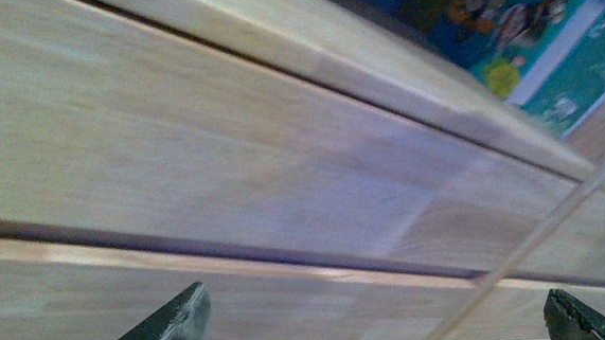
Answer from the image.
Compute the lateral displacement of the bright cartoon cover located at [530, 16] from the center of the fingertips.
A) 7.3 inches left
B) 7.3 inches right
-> B)
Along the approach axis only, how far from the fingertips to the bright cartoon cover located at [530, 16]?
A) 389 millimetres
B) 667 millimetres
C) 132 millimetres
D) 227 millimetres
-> A)
